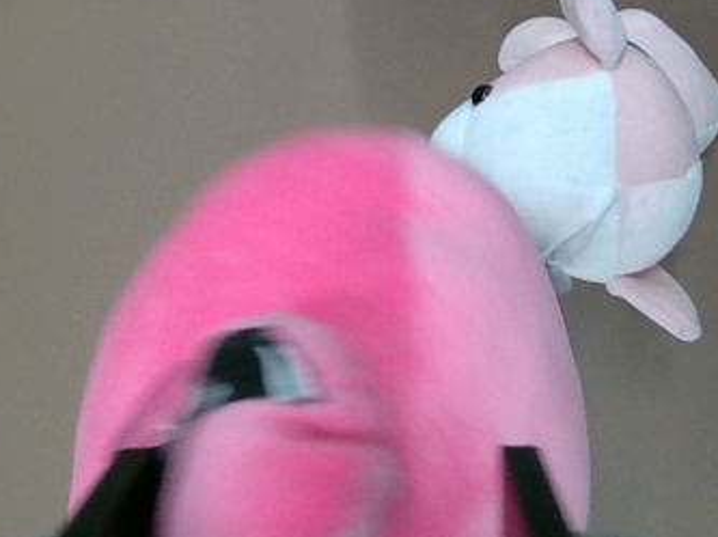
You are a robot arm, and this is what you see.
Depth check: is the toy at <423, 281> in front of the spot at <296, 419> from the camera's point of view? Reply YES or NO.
NO
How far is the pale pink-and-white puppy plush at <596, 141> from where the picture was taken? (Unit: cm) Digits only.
32.2
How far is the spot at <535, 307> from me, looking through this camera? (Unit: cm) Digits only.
21.1
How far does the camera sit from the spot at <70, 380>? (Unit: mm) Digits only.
603
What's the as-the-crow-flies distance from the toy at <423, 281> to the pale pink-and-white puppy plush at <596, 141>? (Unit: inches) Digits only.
6.3
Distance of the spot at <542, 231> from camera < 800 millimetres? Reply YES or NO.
YES
